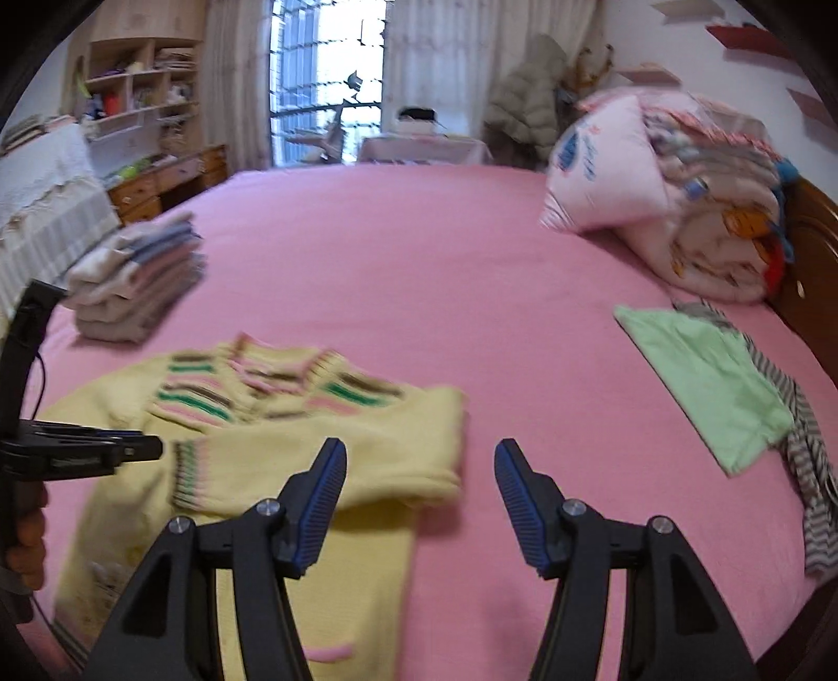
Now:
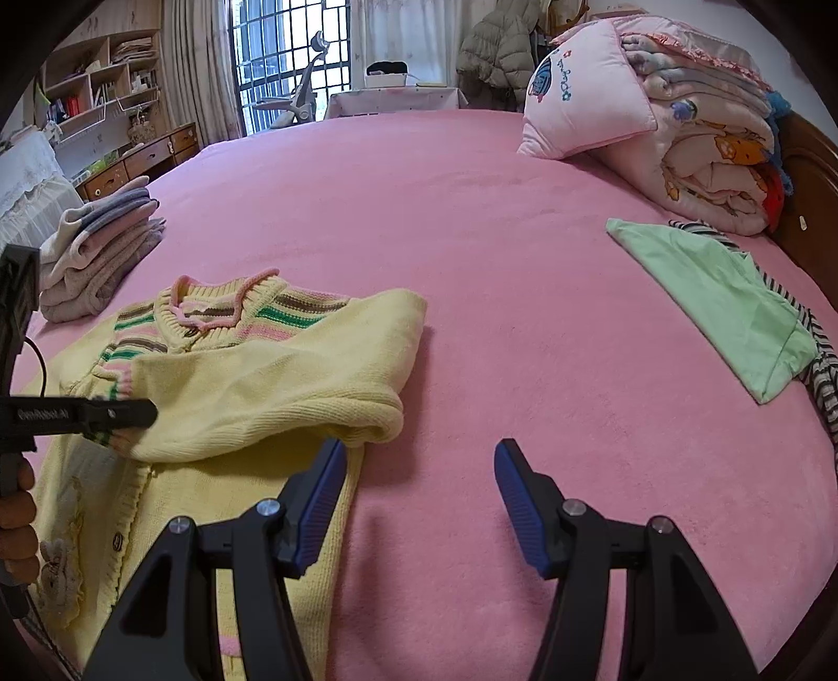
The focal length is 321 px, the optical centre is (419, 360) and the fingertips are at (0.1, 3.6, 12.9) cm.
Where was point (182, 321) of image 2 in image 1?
[246, 380]
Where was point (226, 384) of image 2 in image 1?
[303, 452]
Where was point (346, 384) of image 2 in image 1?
[418, 467]
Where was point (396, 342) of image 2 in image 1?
[452, 436]
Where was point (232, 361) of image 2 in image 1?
[306, 432]
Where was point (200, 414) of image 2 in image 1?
[281, 474]
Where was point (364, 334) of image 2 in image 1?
[424, 424]
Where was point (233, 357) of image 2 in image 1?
[307, 428]
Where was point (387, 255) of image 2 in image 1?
[429, 340]
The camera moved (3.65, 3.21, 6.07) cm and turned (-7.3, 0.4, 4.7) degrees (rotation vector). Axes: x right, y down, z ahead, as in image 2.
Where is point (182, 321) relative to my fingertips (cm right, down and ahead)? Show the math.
Same point in image 1: (246, 380)
Lens distortion: too large to triangulate
Estimated depth: about 22.5 cm
Right of the camera: about -21.1 cm
Down from the camera: about -3.4 cm
From the fingertips = (right, down, depth) - fingertips = (-21.1, -3.4, 22.5) - (0.1, 3.6, 12.9) = (-21.2, -7.0, 9.6) cm
Would closing now pinch that exact spot? no
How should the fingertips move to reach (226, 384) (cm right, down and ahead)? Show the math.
Same point in image 1: (303, 452)
Lens distortion: too large to triangulate
Estimated depth: about 17.6 cm
Right of the camera: about -12.2 cm
Down from the camera: about 1.5 cm
From the fingertips = (right, down, depth) - fingertips = (-12.2, 1.5, 17.6) - (0.1, 3.6, 12.9) = (-12.3, -2.1, 4.7) cm
Would closing now pinch that exact spot? no
